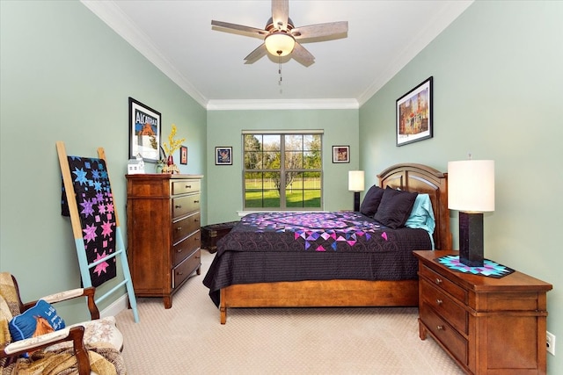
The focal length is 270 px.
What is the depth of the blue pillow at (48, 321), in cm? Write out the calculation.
Edge pixels: (10, 336), (64, 320)
Real size ≈ 27.5 cm
Apparent size = √((64 - 10)² + (336 - 320)²) = 56 px
Distance = focal length × real size / apparent size = 270 × 27.5 / 56 = 132.6 cm
